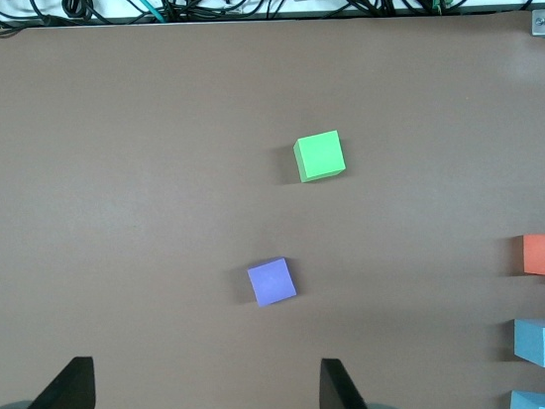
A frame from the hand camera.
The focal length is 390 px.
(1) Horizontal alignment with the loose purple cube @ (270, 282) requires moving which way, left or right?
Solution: right
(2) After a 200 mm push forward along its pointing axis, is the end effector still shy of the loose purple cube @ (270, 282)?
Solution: yes
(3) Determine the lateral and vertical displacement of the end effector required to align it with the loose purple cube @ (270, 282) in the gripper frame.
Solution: 69 mm right; 46 mm down
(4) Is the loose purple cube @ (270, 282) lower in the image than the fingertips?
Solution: no
